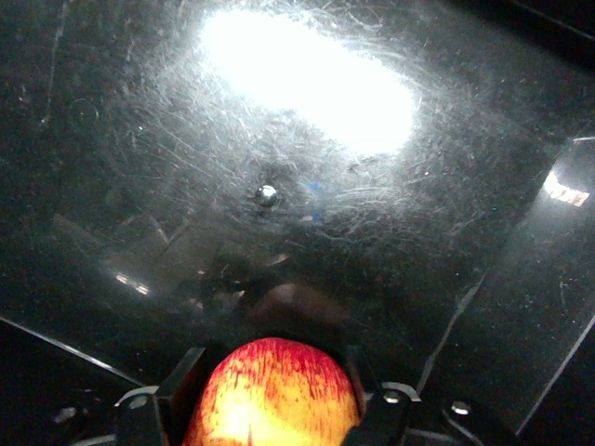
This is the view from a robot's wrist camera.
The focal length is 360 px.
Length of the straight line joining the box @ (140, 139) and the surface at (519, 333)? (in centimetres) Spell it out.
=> eighteen centimetres
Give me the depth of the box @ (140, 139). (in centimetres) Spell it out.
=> fifteen centimetres
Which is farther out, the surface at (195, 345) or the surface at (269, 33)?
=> the surface at (195, 345)
